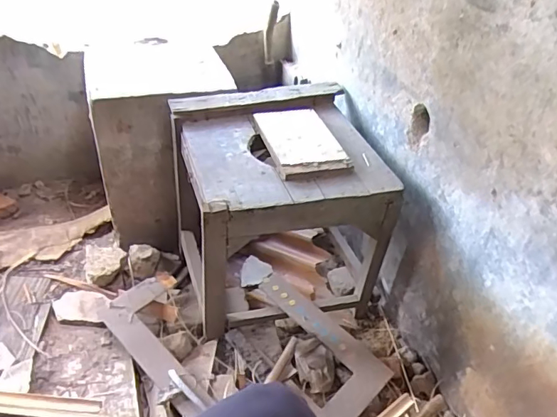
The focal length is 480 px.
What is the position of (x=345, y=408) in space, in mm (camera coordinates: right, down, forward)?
(139, 418, 1003)

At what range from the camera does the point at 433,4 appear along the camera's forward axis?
90.3cm

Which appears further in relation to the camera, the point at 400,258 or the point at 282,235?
the point at 282,235

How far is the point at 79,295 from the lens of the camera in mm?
1204

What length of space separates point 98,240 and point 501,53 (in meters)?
1.126

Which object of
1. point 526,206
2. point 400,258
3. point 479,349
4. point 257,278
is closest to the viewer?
point 526,206

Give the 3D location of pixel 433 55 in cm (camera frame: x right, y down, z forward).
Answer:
(29.6, -29.2, 91.3)

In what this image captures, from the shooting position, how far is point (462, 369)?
996 mm

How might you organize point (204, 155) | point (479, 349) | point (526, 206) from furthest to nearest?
point (204, 155)
point (479, 349)
point (526, 206)

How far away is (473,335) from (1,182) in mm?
1361

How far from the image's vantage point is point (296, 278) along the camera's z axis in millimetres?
1359

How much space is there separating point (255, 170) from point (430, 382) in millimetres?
615

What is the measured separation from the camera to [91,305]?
3.831 feet

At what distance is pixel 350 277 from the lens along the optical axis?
4.257ft

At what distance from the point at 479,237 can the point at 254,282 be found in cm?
62.0

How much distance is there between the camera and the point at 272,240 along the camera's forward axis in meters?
1.384

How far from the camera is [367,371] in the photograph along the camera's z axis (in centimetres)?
106.4

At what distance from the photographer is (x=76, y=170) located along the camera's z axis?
1490 millimetres

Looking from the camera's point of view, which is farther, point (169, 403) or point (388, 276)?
point (388, 276)

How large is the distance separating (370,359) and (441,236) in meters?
0.331

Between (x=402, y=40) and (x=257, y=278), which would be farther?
(x=257, y=278)

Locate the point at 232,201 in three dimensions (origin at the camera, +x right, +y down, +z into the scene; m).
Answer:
(-0.089, -0.014, 0.924)

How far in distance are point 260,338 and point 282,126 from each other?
505 millimetres
